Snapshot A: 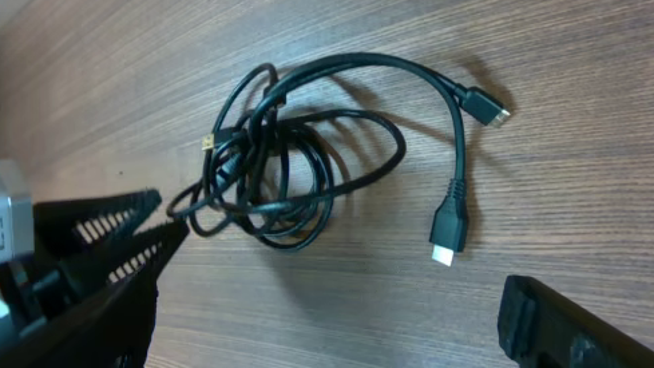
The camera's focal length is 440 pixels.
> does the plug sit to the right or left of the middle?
Right.
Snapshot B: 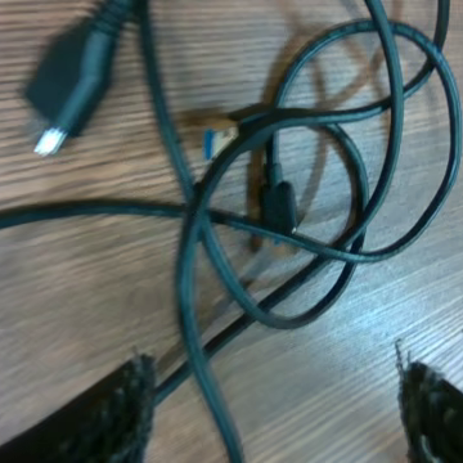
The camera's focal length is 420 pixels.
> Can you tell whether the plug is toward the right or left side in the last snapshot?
Left.
